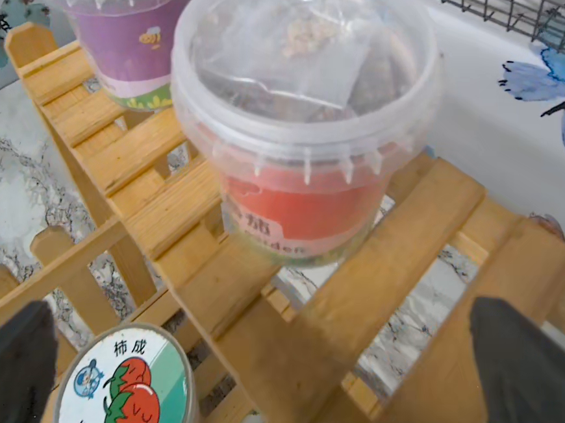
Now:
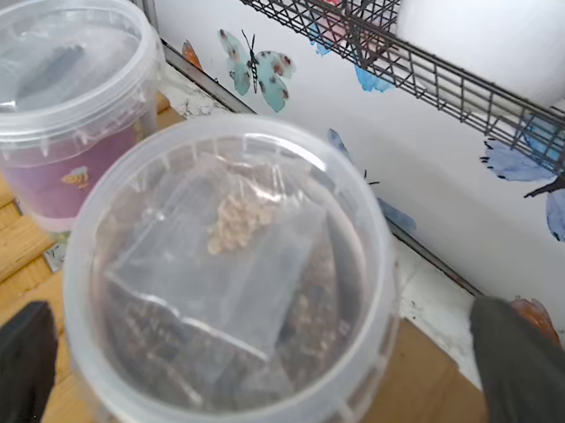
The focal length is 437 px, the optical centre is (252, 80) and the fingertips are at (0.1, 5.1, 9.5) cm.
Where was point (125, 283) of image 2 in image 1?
[219, 71]
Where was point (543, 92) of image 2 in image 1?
out of view
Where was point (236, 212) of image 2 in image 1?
[303, 29]
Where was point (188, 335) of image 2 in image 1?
[276, 100]
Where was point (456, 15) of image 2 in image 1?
out of view
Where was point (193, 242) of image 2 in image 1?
[270, 49]
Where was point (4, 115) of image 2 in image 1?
out of view
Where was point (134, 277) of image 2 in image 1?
[226, 68]
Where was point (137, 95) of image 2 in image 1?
out of view
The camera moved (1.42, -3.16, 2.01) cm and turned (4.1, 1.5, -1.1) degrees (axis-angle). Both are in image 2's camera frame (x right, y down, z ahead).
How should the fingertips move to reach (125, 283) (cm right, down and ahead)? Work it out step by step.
Match in image 1: (219, 71)
Lens distortion: small
Without the rotation = (219, 71) rotated by (-4.1, -1.5, 1.1) degrees = (207, 102)
Shift in y = 102 - 283 = -181 px
Pixels from centre = 102 - 80 = 22 px
Depth = (focal length * move down - pixels from centre * move ahead) / shift = (437 * (-3.16) - 22 * 2.01) / (-181) = (-1380.92 - 44.22) / (-181) = -1425.14 / (-181) = 7.9 cm
Right of the camera: about -2.3 cm
Down from the camera: about 3.4 cm
Offset = (right, down, depth) - fingertips = (-2.3, 3.4, 7.9) - (0.1, 5.1, 9.5) = (-2.4, -1.7, -1.6) cm
Is that point where the fingertips would close? no
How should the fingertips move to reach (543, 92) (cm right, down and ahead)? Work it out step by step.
Match in image 1: out of view, so can't triangulate
Estimated depth: about 19.6 cm
Right of the camera = (x - centre x) * depth / focal length = (543 - 252) * 19.6 / 437 = 13.1 cm
Down from the camera = (y - centre y) * depth / focal length = (92 - 80) * 19.6 / 437 = 0.5 cm
Offset = (right, down, depth) - fingertips = (13.1, 0.5, 19.6) - (0.1, 5.1, 9.5) = (13.0, -4.6, 10.1) cm
Is that point where the fingertips would close? no
